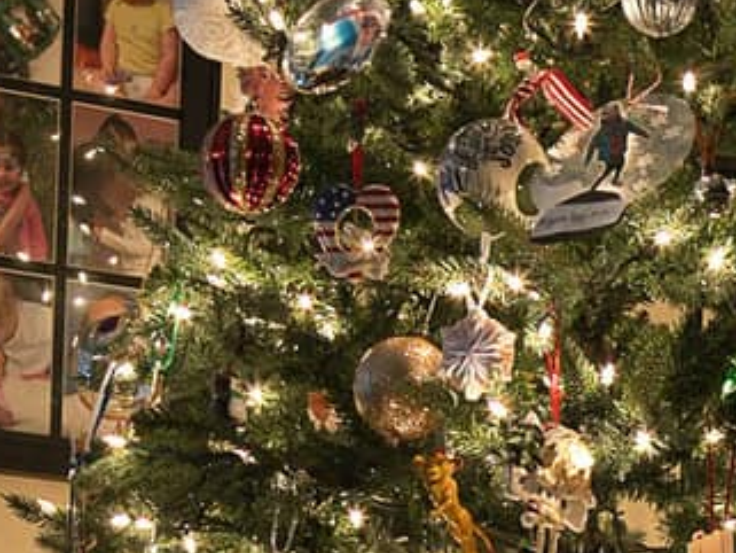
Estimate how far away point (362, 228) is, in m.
3.26
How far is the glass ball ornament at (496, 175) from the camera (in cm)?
317.8
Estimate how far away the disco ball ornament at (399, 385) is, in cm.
315.8
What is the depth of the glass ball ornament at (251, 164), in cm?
327.5
